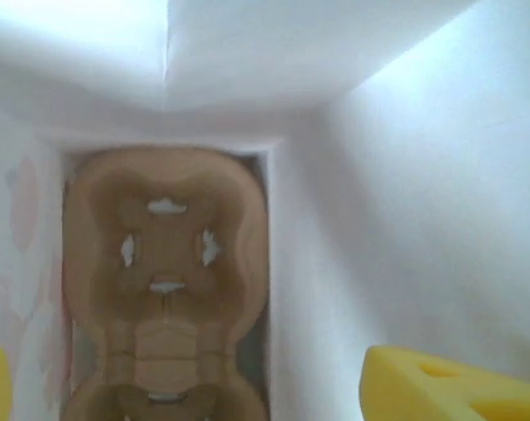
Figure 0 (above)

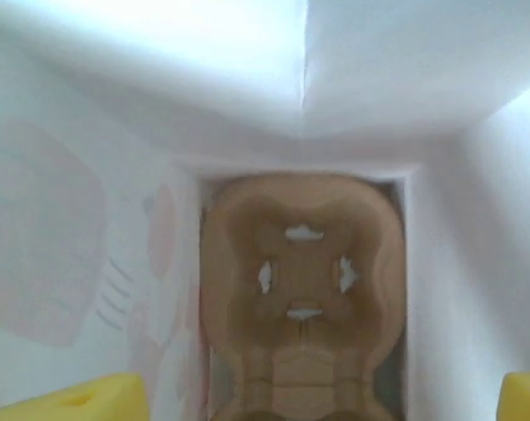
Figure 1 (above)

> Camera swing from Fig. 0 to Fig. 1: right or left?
left
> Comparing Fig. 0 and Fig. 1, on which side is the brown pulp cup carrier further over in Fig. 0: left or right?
left
